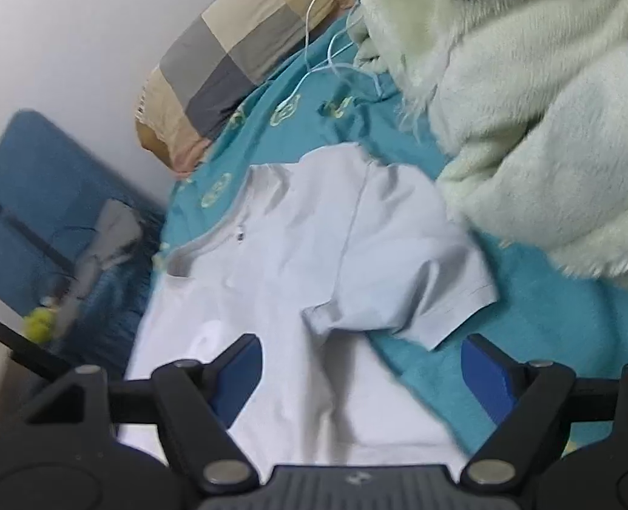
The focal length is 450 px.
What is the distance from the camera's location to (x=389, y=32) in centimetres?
28.5

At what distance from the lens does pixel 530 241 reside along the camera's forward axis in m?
0.163

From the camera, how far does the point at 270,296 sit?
1.373 ft

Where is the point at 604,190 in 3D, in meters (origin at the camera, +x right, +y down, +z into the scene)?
(0.092, -0.020, 0.121)

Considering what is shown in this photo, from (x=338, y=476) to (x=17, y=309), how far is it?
68.94 inches

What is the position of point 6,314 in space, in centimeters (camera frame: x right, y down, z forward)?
(-123.2, 24.6, 148.1)

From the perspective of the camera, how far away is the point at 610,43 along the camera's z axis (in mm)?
127

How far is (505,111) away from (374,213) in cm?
21.7

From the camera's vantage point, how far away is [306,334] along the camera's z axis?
29.7cm

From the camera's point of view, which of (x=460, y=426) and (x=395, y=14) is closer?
(x=460, y=426)

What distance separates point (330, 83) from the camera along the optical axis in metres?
0.681

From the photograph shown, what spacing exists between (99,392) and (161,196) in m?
1.437

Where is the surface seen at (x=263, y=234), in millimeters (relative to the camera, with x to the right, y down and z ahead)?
(-55, -22, 481)

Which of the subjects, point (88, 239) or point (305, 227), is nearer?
point (305, 227)

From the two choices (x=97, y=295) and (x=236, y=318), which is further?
(x=97, y=295)

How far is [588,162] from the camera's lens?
0.121m

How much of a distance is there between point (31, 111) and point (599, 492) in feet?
5.126

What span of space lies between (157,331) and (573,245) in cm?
56.7

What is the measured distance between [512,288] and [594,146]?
0.174 meters

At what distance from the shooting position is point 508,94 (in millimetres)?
161

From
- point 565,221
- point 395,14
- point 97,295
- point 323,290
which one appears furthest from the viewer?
point 97,295

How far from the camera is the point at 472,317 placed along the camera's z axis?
10.87 inches

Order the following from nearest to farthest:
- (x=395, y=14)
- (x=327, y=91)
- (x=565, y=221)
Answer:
(x=565, y=221), (x=395, y=14), (x=327, y=91)
